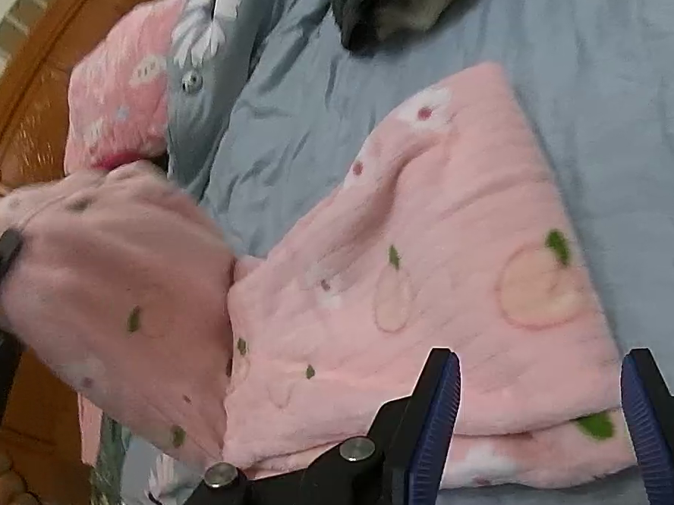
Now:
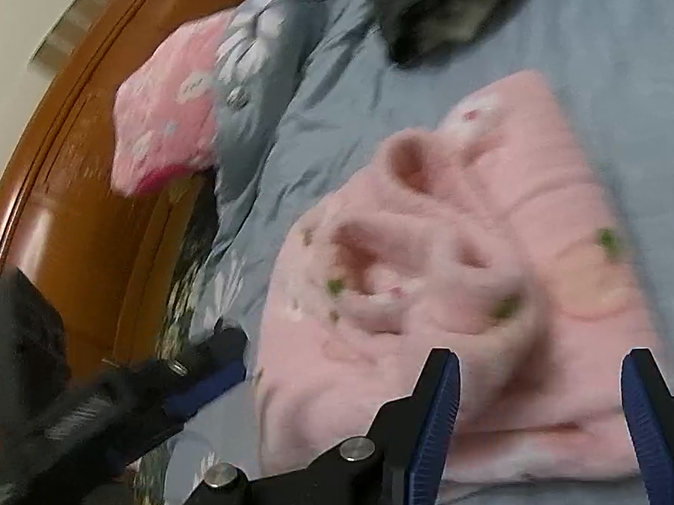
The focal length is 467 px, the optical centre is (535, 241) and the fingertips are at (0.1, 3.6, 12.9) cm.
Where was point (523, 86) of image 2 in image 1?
[480, 80]
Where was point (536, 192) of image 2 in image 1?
[485, 191]
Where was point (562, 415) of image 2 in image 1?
[517, 423]
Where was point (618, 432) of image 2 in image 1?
[571, 441]
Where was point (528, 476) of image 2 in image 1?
[483, 482]
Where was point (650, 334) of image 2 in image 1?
[607, 340]
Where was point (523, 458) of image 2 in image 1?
[478, 464]
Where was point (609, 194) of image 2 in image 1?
[563, 194]
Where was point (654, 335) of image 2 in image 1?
[611, 341]
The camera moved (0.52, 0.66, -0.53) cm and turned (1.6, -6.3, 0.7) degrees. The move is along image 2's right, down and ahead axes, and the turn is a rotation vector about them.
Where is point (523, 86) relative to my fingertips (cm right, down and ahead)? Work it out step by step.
In image 1: (480, 80)
Lens distortion: too large to triangulate
Estimated depth ≈ 27.1 cm
Right of the camera ≈ -0.7 cm
Down from the camera ≈ -9.4 cm
From the fingertips = (right, down, depth) - fingertips = (-0.7, -9.4, 27.1) - (0.1, 3.6, 12.9) = (-0.8, -13.0, 14.2) cm
If I closed now, would that point be between the fingertips? no
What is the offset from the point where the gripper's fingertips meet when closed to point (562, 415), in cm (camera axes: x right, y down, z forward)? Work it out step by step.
In image 1: (517, 423)
Lens distortion: small
Corrected for the turn = (517, 423) rotated by (-1.6, 6.3, -0.7) degrees = (571, 438)
Disparity in y = 438 - 415 = 23 px
Pixels from centre = 438 - 241 = 197 px
Depth = (focal length · move down - pixels from centre · move ahead) / disparity = (467 · 0.66 - 197 · (-0.53)) / 23 = (308.22 - (-104.41)) / 23 = 412.63 / 23 = 17.9 cm
Right of the camera ≈ 1.1 cm
Down from the camera ≈ 7.0 cm
From the fingertips = (right, down, depth) - fingertips = (1.1, 7.0, 17.9) - (0.1, 3.6, 12.9) = (1.0, 3.4, 5.0) cm
If I closed now, would that point be between the fingertips? no
